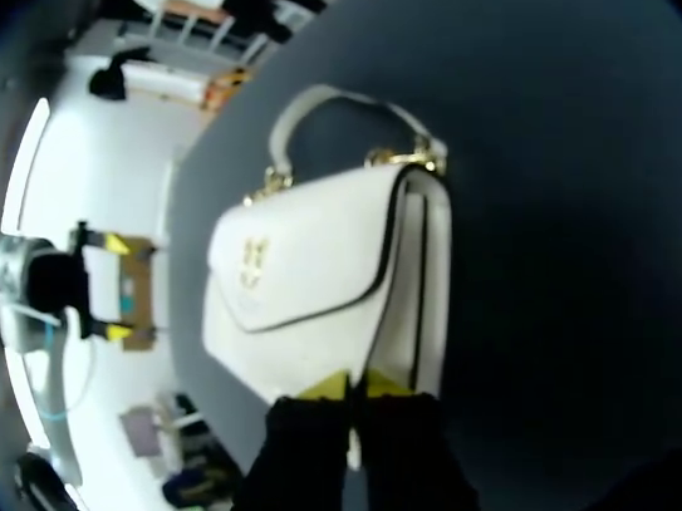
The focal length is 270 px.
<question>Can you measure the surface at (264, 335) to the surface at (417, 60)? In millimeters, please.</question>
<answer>218 millimeters</answer>
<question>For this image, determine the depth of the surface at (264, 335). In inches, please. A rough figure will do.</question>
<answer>7 inches</answer>
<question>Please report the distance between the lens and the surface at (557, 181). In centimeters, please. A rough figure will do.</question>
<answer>9 centimeters</answer>
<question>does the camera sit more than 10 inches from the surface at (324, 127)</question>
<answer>No</answer>
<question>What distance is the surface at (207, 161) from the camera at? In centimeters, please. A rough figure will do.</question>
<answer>47 centimeters</answer>
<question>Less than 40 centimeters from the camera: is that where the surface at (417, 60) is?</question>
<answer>Yes</answer>
